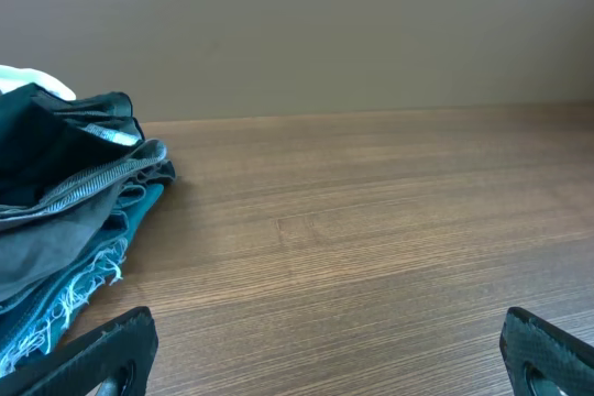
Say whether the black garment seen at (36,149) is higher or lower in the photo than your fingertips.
Higher
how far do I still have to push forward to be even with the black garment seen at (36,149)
170 mm
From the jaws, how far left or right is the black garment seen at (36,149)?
Left by 209 mm
